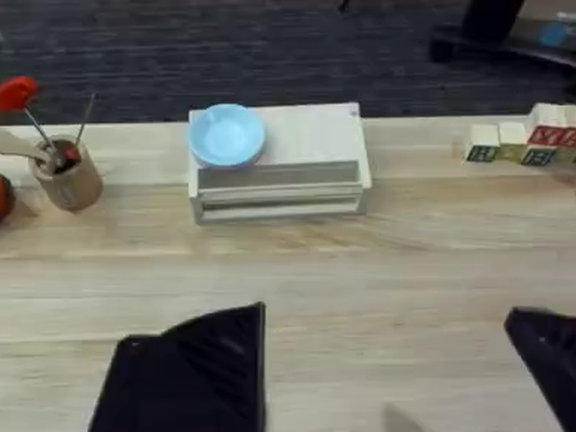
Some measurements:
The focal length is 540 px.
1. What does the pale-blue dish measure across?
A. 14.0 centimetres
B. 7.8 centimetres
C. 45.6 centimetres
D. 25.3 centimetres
B.
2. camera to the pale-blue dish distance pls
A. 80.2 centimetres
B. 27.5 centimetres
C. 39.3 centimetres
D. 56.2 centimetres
D.
